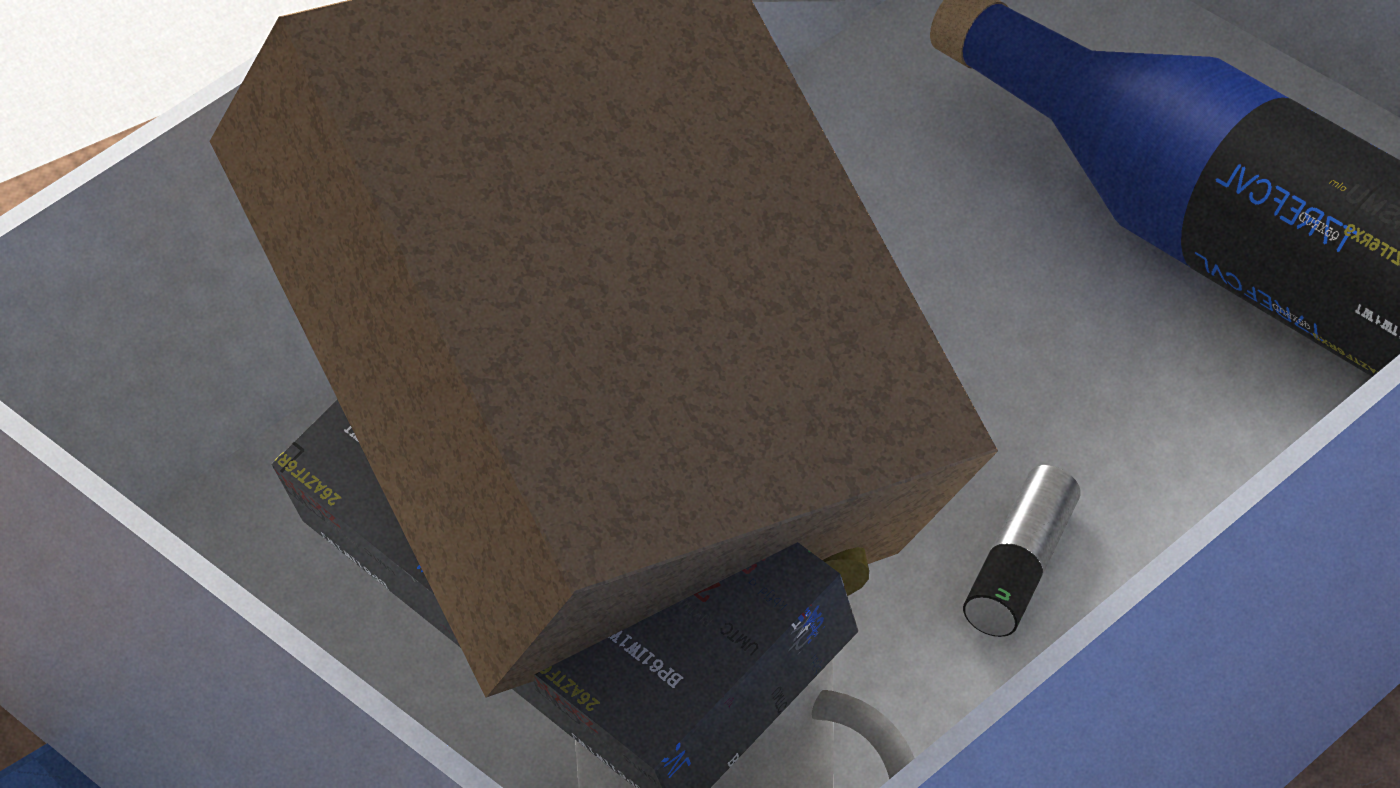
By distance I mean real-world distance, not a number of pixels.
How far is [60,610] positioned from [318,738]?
0.472 feet

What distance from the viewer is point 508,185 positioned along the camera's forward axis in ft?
4.178

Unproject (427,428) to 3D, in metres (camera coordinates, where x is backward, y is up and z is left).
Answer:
(-1.260, -0.011, 0.084)

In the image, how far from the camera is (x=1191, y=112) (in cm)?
156.0

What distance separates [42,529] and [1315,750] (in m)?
0.448

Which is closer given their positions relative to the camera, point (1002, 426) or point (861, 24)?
point (1002, 426)

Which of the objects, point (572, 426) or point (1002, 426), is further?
point (1002, 426)

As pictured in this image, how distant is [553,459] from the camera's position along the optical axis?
4.042 feet

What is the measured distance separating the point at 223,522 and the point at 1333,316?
423mm

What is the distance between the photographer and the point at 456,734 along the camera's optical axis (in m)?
1.446

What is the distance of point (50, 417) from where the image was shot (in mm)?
1458

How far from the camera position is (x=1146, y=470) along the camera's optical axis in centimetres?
152.8

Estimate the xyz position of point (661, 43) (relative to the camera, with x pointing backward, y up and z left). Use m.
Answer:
(-1.324, 0.114, 0.013)

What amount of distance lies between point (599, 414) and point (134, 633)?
0.633ft

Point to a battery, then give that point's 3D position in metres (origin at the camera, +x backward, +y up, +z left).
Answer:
(1021, 551), at (-1.473, -0.057, -0.116)

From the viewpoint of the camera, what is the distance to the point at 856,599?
148.6 centimetres

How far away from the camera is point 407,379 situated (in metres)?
1.263

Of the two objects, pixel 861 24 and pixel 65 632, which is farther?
pixel 861 24
